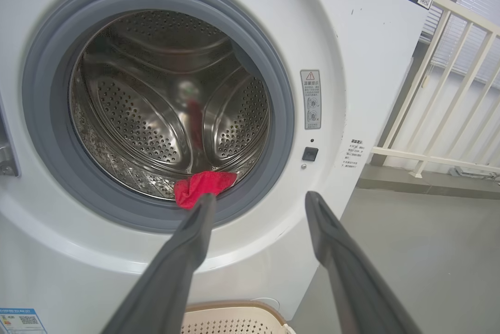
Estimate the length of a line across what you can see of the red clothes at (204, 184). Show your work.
Actual span ≈ 10.3 cm
Endpoints: (175, 199), (228, 172)
Span in the image = sqrt((228 - 175)^2 + (199 - 172)^2) = 59 px
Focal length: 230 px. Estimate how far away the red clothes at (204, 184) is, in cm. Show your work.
Distance = focal length * actual span / span in the image = 230 * 10.3 / 59 = 40.2 cm
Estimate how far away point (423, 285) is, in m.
0.820
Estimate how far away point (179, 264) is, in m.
0.072
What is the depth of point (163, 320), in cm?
5.7
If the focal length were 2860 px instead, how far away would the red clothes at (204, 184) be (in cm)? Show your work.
Distance = focal length * actual span / span in the image = 2860 * 10.3 / 59 = 499.3 cm
